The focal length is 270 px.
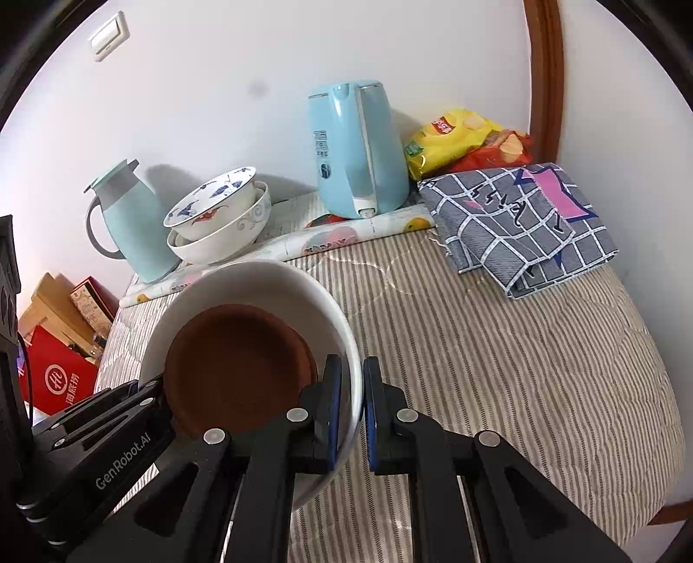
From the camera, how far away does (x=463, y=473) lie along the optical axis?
0.204 ft

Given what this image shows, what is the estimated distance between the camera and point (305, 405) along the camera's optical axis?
8.4 centimetres

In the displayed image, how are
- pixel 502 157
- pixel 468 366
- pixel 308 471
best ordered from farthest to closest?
pixel 502 157 → pixel 468 366 → pixel 308 471

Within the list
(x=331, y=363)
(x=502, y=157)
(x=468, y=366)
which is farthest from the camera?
(x=502, y=157)

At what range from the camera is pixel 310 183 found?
489 millimetres

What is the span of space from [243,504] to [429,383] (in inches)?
8.57

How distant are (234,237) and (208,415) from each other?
0.967 ft

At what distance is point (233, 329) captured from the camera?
118mm

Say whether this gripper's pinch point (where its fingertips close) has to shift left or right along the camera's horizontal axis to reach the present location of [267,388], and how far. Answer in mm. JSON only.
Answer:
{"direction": "left", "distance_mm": 40}

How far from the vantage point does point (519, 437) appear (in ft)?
0.59

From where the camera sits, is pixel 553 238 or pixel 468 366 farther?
pixel 553 238

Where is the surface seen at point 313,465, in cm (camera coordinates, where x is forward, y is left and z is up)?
(6.4, 1.1, -4.8)

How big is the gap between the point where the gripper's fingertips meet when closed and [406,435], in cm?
6.1

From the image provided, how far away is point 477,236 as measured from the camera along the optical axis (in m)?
0.26

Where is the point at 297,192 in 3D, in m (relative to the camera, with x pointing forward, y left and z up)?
(0.499, 0.110, 0.205)

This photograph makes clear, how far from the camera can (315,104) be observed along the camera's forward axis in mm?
290

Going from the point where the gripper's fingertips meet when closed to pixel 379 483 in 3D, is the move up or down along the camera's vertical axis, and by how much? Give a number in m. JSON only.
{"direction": "down", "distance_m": 0.123}

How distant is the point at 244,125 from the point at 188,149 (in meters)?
0.12

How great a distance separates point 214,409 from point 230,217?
31.4 centimetres

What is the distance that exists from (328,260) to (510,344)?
0.819 feet

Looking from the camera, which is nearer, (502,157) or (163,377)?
(163,377)

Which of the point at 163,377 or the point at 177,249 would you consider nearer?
the point at 163,377

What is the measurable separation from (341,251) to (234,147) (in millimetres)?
297

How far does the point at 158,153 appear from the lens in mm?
363

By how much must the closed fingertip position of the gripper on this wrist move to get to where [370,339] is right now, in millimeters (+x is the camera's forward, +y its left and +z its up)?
(145, -18, -10)

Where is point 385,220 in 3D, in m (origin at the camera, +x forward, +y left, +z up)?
(0.346, -0.044, 0.100)

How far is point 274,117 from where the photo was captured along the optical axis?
377mm
